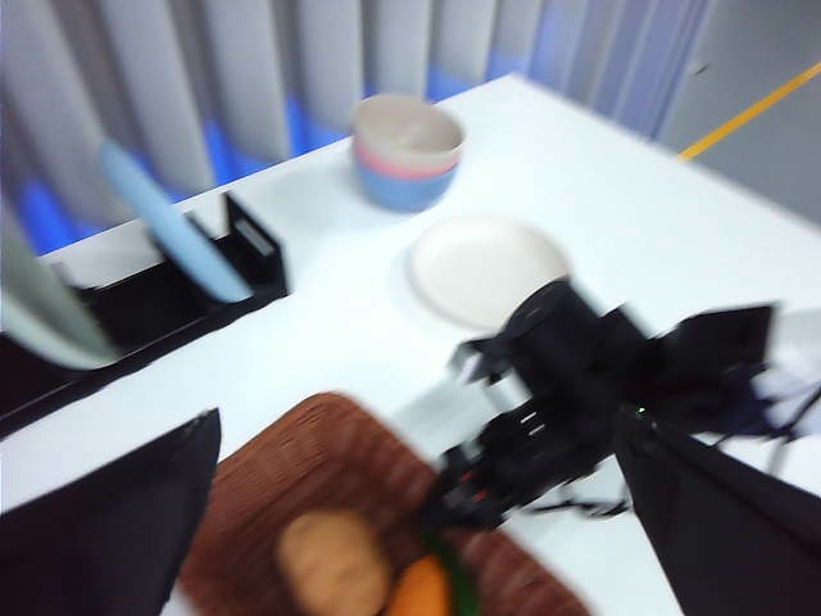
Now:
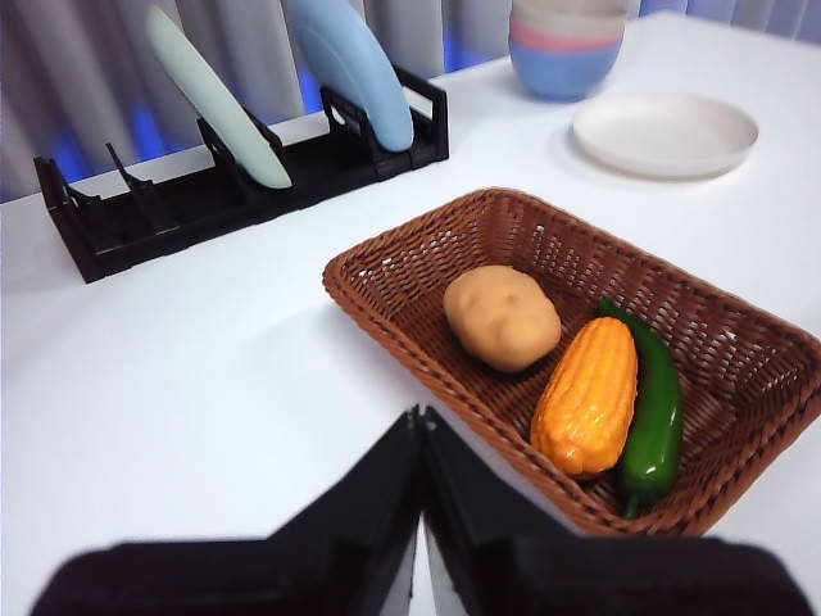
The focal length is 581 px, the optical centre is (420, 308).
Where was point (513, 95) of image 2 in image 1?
[359, 197]
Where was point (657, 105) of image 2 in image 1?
[491, 223]
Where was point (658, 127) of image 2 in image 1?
[491, 251]
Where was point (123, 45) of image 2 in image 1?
out of view
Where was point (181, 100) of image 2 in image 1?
out of view
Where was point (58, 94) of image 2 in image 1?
out of view
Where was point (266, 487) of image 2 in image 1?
out of view
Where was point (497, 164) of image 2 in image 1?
[339, 301]
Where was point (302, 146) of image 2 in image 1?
[132, 287]
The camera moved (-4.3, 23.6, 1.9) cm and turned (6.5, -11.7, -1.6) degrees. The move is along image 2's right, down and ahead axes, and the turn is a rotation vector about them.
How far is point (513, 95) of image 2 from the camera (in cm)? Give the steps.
Same point in image 1: (359, 197)
Lens distortion: small
Corrected for the turn = (359, 197) rotated by (-6.5, 11.7, 1.6) degrees = (480, 264)
Disparity in y = 264 − 95 = 169 px
Pixels from centre = 264 − 308 = -44 px
Depth = (focal length × move down − pixels from centre × move ahead) ÷ disparity = (581 × 23.6 − (-44) × 1.9) ÷ 169 = (13711.6 − (-83.6)) ÷ 169 = 13795.2 ÷ 169 = 81.6 cm
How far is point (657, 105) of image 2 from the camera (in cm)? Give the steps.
Same point in image 1: (491, 223)
Lens distortion: small
Corrected for the turn = (491, 223) rotated by (-6.5, 11.7, 1.6) degrees = (617, 291)
Disparity in y = 291 − 105 = 186 px
Pixels from centre = 291 − 308 = -17 px
Depth = (focal length × move down − pixels from centre × move ahead) ÷ disparity = (581 × 23.6 − (-17) × 1.9) ÷ 186 = (13711.6 − (-32.3)) ÷ 186 = 13743.9 ÷ 186 = 73.9 cm
